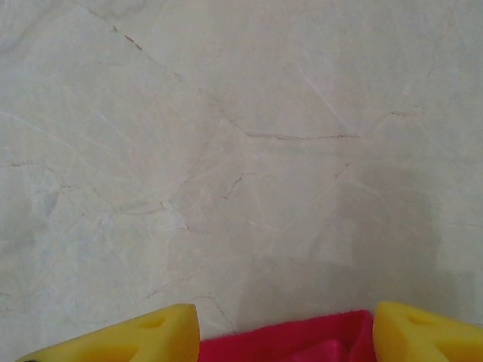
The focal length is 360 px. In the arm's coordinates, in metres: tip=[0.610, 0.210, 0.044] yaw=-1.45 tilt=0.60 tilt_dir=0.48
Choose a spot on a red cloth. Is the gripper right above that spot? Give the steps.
Red cloth: at (316, 359)
Where the gripper would land: (300, 304)
Gap right in the picture ≈ 0.005 m
Gap up in the picture ≈ -0.015 m
Picture right, in the arm's axes = (cos(yaw), sin(yaw)) = (cos(-1.45), sin(-1.45)) = (0.121, -0.993)
Picture up, in the arm's axes = (-sin(yaw), cos(yaw)) = (0.993, 0.121)
Move = gap right · picture right + gap up · picture up = 0.005 · (0.121, -0.993) + (-0.015) · (0.993, 0.121) = (-0.014, -0.007) m
Target = tip + move = (0.610, 0.210) + (-0.014, -0.007) = (0.596, 0.203) m
Length of the move = √((-0.014)² + (-0.007)²) = 0.016 m
Lined up (within 0.02 m)? 0.016 < 0.02, so yes
